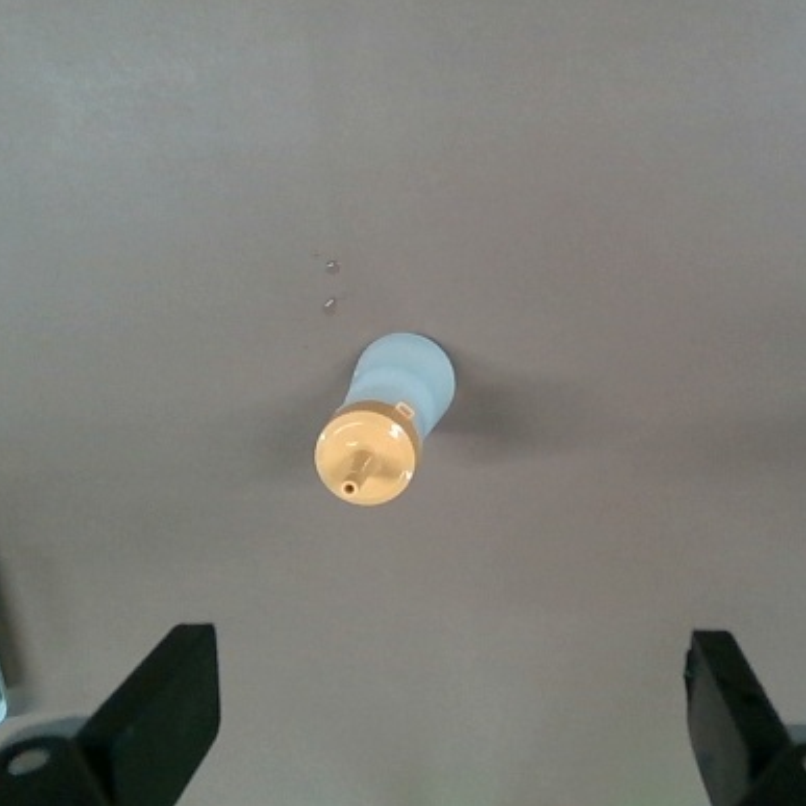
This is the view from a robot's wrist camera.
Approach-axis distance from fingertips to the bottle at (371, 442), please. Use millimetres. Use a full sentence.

To be level with the bottle at (371, 442), the gripper must still advance 253mm.

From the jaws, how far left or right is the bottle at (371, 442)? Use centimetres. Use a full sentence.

To line the gripper up with the bottle at (371, 442), it needs to move 6cm to the left.

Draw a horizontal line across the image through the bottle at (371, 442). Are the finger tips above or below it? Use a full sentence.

In the image, the finger tips are below the bottle at (371, 442).

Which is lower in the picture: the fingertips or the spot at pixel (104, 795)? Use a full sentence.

In the picture, the spot at pixel (104, 795) appears lower than the fingertips.

